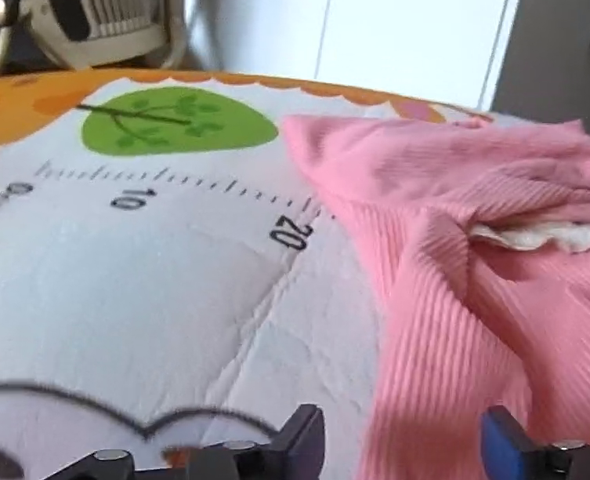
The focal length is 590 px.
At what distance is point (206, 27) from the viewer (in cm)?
136.3

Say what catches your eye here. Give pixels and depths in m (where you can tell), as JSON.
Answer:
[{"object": "pink ribbed garment", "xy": [555, 293]}, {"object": "cartoon-printed mat", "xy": [85, 293], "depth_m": 0.271}]

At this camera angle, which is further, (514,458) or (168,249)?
(168,249)

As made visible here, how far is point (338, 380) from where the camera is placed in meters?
0.24

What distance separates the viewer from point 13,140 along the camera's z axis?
42.9 centimetres

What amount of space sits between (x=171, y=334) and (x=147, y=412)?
1.76 inches

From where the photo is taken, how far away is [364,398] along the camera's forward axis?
22.9cm

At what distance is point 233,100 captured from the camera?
1.663 feet

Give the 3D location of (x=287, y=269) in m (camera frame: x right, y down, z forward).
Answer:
(-0.004, 0.015, 0.302)

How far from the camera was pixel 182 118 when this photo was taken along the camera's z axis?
0.47m

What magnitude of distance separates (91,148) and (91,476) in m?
0.37

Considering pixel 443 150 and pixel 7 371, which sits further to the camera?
pixel 443 150

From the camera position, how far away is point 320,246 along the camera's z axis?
12.78 inches

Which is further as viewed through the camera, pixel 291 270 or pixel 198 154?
pixel 198 154

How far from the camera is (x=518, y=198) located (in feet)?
1.05

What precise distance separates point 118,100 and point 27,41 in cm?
60.1

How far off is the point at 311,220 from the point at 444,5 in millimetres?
686

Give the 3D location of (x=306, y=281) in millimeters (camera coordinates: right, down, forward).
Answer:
(6, 21, 294)
